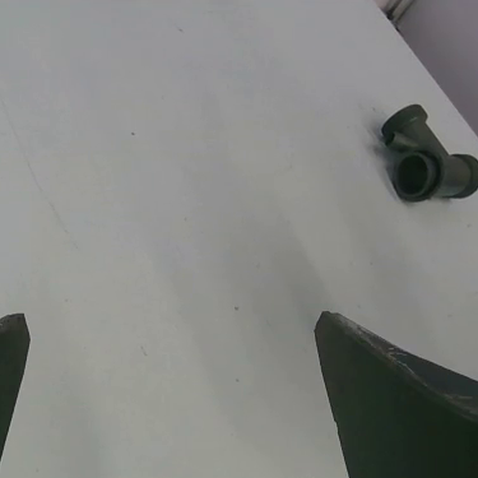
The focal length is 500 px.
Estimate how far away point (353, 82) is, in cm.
72.7
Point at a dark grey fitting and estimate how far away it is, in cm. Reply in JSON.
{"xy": [428, 172], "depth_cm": 60.7}
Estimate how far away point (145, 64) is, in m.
0.606
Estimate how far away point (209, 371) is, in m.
0.446
